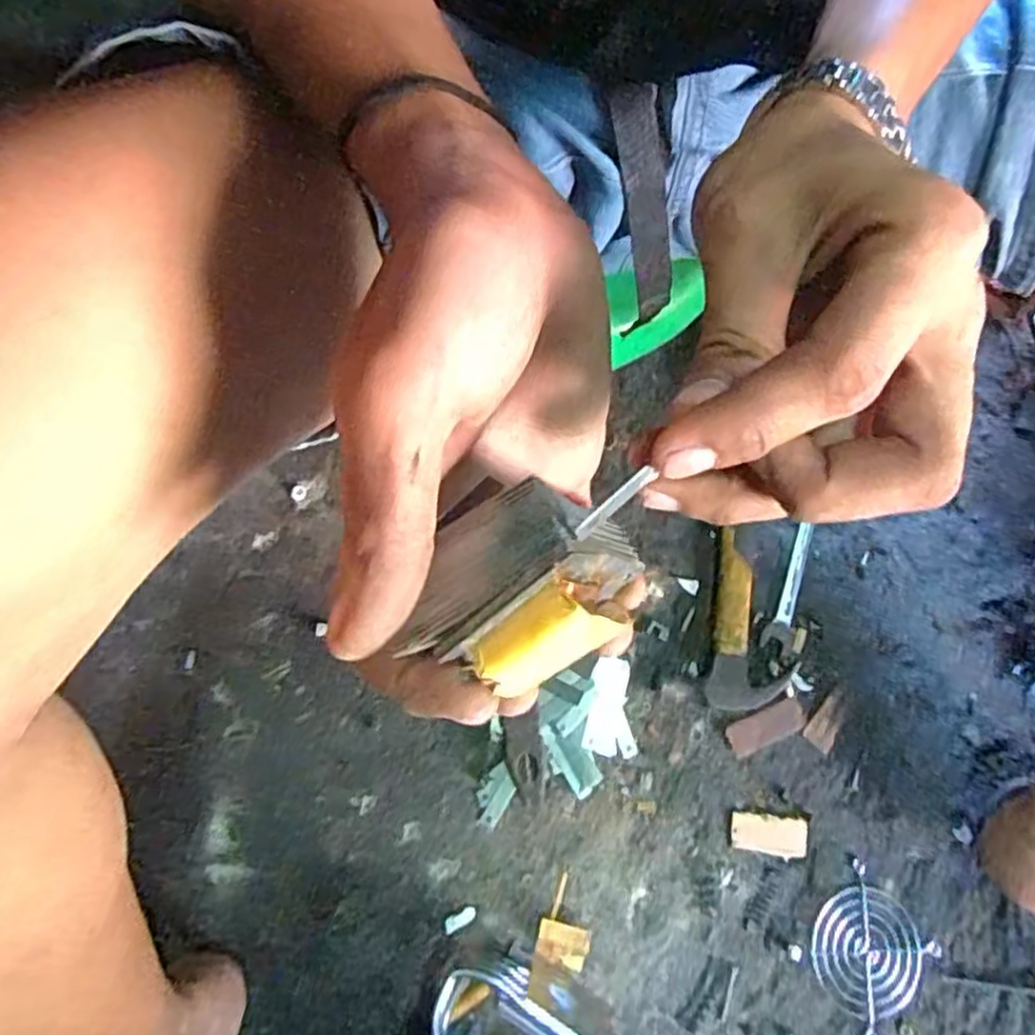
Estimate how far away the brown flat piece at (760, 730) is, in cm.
54.3
